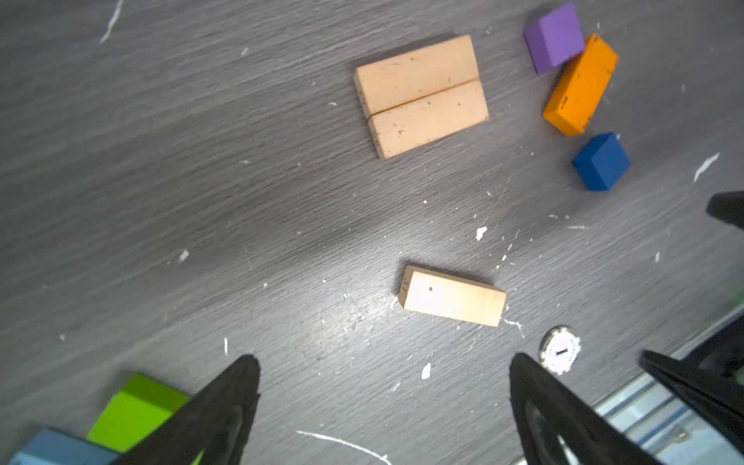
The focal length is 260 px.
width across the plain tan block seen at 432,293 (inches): 1
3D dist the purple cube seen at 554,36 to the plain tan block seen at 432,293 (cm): 18
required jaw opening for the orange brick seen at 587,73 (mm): 32
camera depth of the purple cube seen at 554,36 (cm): 17
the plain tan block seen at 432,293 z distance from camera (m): 0.17
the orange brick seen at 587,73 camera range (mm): 181
